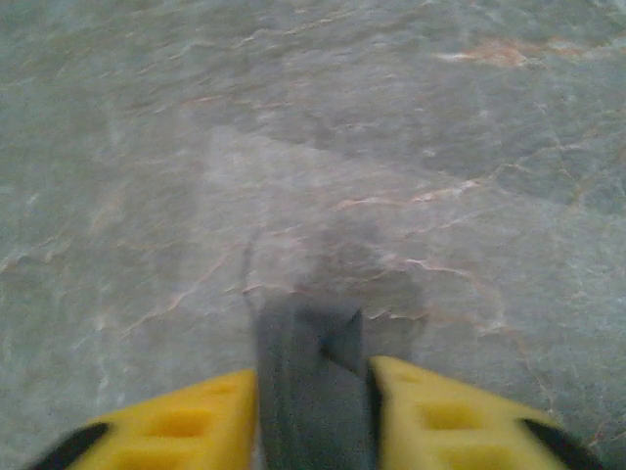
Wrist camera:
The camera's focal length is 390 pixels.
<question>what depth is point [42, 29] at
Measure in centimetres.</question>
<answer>~15.9 cm</answer>
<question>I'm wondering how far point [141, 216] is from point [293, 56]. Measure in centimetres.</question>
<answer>~8.7 cm</answer>
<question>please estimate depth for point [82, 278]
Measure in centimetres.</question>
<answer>~15.4 cm</answer>
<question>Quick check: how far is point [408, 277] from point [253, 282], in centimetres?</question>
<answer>~5.9 cm</answer>
